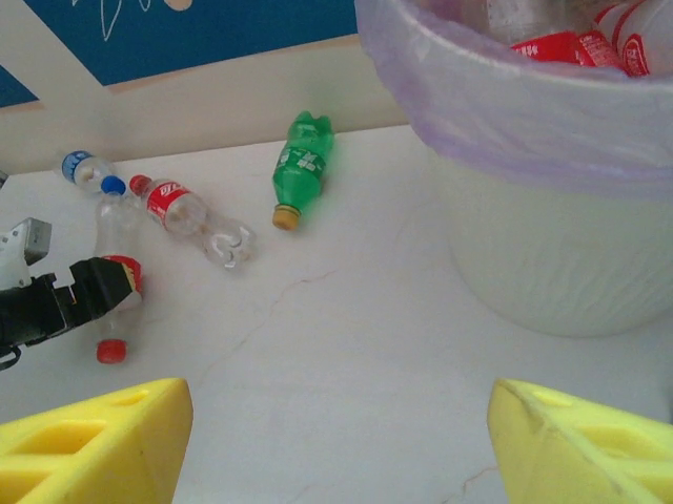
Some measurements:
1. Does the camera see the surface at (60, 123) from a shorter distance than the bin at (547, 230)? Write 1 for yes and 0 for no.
0
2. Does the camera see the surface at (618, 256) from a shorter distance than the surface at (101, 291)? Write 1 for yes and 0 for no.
1
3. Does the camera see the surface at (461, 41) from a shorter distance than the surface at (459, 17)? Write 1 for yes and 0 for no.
1
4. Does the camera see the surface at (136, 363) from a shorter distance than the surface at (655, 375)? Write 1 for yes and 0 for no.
0
